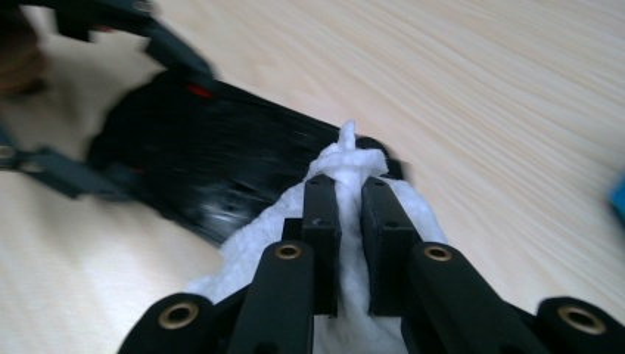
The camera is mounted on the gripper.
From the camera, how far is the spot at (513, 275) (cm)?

The depth is 14.2 centimeters.

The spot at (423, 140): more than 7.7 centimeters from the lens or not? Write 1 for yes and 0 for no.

1

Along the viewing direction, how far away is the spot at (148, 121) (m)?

Somewhere near 0.152 meters.

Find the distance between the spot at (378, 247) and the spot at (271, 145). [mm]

Around 83 millimeters, point to point.

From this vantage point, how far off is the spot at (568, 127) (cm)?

Roughly 19.4 centimeters from the viewpoint.

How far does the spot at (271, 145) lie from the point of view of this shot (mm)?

I'd say 143 millimeters.

